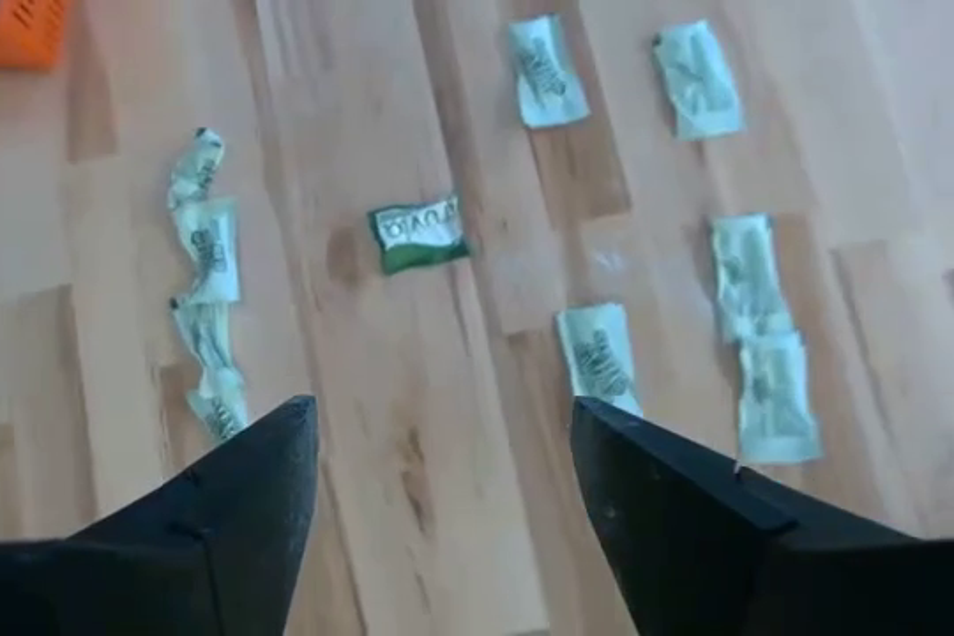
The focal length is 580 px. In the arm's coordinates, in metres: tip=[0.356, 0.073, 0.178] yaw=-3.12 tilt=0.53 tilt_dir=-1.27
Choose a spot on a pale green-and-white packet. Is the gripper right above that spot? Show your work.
Pale green-and-white packet: at (700, 87)
Going straight down, the gripper lands at: (474, 409)
Offset right in the picture ~ 0.119 m
Offset up in the picture ~ 0.165 m
Picture right, in the arm's axes = (cos(yaw), sin(yaw)) = (cos(-3.12), sin(-3.12)) = (-1.000, -0.022)
Picture up, in the arm's axes = (-sin(yaw), cos(yaw)) = (0.022, -1.000)
Move = offset right * picture right + offset up * picture up = 0.119 * (-1.000, -0.022) + 0.165 * (0.022, -1.000) = (-0.115, -0.168) m
Target = tip + move = (0.356, 0.073) + (-0.115, -0.168) = (0.241, -0.095) m
Distance to move = sqrt((-0.115)**2 + (-0.168)**2) = 0.204 m
Lined up (within 0.02 m)? 0.204 >= 0.02, so no
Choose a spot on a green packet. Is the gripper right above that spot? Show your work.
Green packet: at (417, 230)
Going straight down, the gripper lands at: (474, 409)
Offset right in the picture ~ -0.028 m
Offset up in the picture ~ 0.092 m
Picture right, in the arm's axes = (cos(yaw), sin(yaw)) = (cos(-3.12), sin(-3.12)) = (-1.000, -0.022)
Picture up, in the arm's axes = (-sin(yaw), cos(yaw)) = (0.022, -1.000)
Move = offset right * picture right + offset up * picture up = -0.028 * (-1.000, -0.022) + 0.092 * (0.022, -1.000) = (0.030, -0.091) m
Target = tip + move = (0.356, 0.073) + (0.030, -0.091) = (0.386, -0.018) m
Distance to move = sqrt(0.030**2 + (-0.091)**2) = 0.096 m
Lined up (within 0.02 m)? 0.096 >= 0.02, so no
